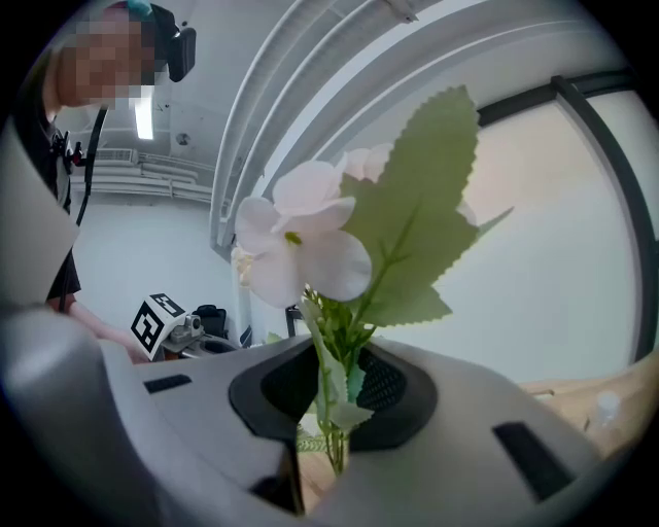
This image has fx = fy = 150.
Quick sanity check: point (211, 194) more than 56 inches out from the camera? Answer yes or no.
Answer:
yes
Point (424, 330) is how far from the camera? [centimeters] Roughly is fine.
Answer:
60 centimeters
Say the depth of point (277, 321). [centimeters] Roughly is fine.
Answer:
160 centimeters
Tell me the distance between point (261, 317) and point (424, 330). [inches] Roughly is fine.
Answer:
68 inches
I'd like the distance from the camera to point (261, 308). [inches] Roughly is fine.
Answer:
67 inches
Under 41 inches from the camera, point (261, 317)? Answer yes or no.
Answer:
no
